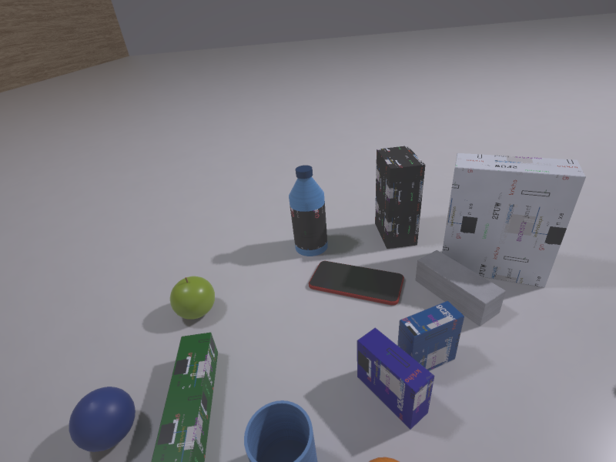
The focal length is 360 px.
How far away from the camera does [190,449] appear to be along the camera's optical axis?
0.363 m

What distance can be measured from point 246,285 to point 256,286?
20mm

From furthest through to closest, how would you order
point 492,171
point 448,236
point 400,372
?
point 448,236 → point 492,171 → point 400,372

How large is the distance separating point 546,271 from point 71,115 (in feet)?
7.356

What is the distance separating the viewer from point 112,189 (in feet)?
3.415

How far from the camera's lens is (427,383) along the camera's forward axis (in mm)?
375

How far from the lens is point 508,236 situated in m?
0.545

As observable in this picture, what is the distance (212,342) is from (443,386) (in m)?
0.308

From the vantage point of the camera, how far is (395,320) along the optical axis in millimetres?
538

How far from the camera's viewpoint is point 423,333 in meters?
0.413

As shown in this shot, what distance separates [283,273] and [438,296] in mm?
269

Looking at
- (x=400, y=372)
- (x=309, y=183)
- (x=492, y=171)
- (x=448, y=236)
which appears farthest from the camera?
(x=309, y=183)

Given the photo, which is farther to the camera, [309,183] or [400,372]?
[309,183]

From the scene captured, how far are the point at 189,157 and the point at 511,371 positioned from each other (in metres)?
1.097

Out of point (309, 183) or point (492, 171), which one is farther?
point (309, 183)

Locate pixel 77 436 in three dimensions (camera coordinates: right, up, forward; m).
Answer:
(-0.247, -0.220, 0.380)

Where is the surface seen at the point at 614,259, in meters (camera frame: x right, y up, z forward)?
(0.524, -0.049, 0.608)

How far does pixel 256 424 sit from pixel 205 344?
0.493ft

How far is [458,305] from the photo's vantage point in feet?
1.763

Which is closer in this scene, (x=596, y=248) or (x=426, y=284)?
(x=426, y=284)

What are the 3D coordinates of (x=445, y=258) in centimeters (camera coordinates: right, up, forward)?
(22.4, -4.5, 57.9)

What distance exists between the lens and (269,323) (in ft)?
1.820

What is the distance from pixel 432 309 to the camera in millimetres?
441
